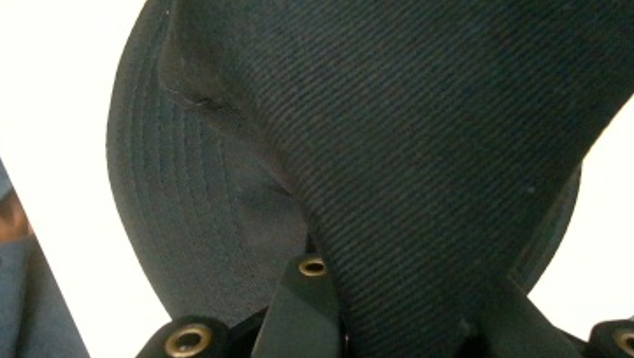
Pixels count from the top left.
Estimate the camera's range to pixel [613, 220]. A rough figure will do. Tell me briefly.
From where the picture was taken, pixel [613, 220] is about 36 cm away.
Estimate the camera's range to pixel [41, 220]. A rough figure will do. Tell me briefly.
From where the picture was taken, pixel [41, 220] is about 35 cm away.
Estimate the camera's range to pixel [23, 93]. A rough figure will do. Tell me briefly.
From where the picture was taken, pixel [23, 93] is about 38 cm away.
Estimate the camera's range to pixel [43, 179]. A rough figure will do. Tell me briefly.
From where the picture was taken, pixel [43, 179] is about 36 cm away.
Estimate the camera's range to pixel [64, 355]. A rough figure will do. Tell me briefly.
From where the picture was taken, pixel [64, 355] is about 39 cm away.
